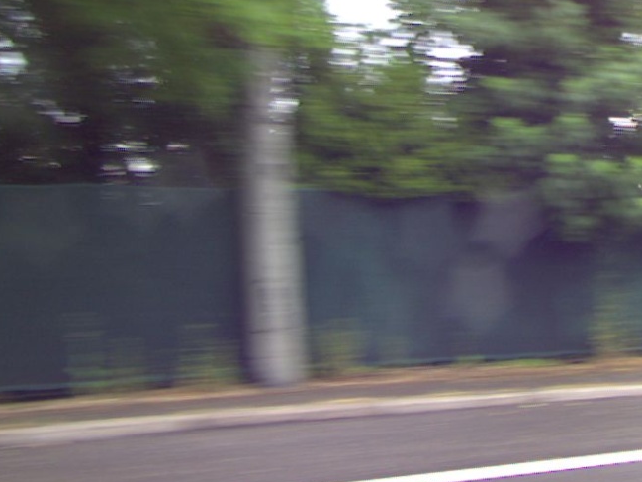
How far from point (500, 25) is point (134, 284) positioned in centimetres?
425

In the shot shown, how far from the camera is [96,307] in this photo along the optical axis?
359 inches

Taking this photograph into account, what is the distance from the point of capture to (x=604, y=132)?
33.5 feet

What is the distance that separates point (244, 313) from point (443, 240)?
215 centimetres

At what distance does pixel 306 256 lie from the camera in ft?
31.8

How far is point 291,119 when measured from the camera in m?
12.3

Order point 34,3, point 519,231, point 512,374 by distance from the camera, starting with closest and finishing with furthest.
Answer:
1. point 512,374
2. point 519,231
3. point 34,3

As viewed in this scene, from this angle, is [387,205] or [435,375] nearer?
[435,375]

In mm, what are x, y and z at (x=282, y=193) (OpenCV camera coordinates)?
(-334, -435, 9587)

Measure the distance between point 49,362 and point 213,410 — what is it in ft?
6.80

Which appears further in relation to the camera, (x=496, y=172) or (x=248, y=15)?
(x=496, y=172)

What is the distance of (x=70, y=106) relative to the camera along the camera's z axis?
1216cm

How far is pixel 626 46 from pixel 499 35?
146cm

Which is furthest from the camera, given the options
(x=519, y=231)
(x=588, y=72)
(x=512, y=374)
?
(x=519, y=231)

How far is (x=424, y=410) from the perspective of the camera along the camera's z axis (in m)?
7.99

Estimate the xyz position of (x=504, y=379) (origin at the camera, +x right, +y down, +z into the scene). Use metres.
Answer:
(1.63, 1.19, 8.54)

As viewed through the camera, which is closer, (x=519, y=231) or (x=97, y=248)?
(x=97, y=248)

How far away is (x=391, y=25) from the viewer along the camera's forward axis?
1220cm

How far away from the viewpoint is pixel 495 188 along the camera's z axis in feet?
32.7

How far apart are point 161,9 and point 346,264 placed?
2832 millimetres

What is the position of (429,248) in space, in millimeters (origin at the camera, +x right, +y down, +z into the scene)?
(1133, 82, 10047)

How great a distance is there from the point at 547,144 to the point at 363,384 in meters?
3.15

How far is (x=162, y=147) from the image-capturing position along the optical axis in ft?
49.7
